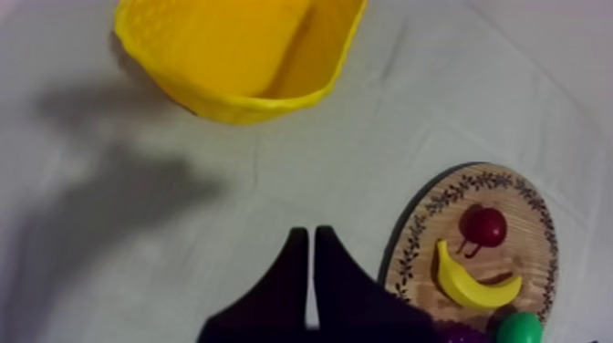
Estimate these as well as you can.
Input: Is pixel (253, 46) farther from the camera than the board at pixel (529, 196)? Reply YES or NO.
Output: NO.
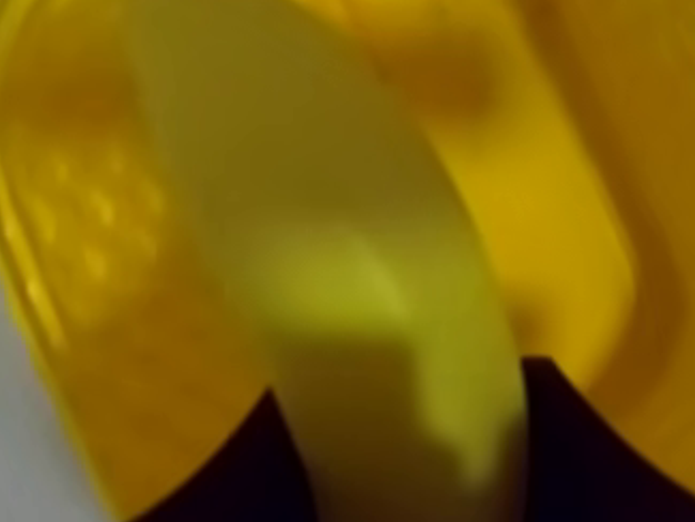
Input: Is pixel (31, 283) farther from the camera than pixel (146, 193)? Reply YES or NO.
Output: NO.
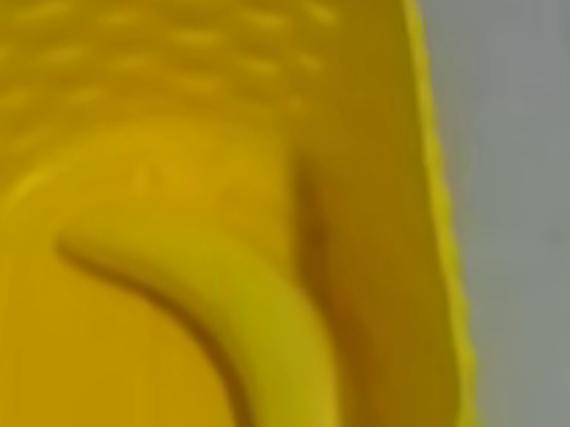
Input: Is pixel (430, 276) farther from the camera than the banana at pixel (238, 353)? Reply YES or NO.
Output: NO.
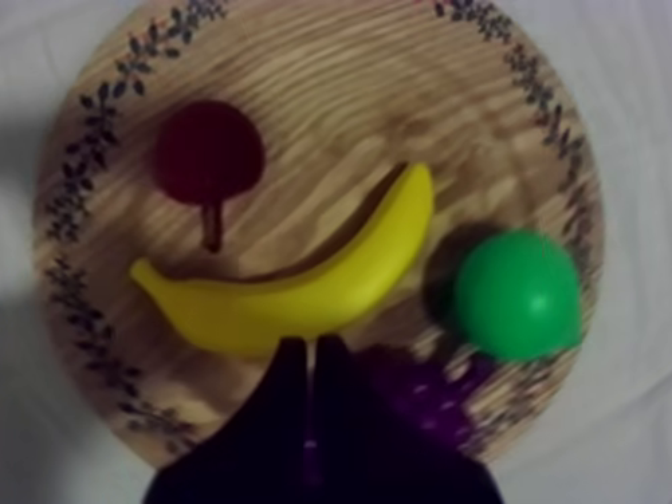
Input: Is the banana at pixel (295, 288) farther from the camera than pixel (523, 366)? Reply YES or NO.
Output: NO.
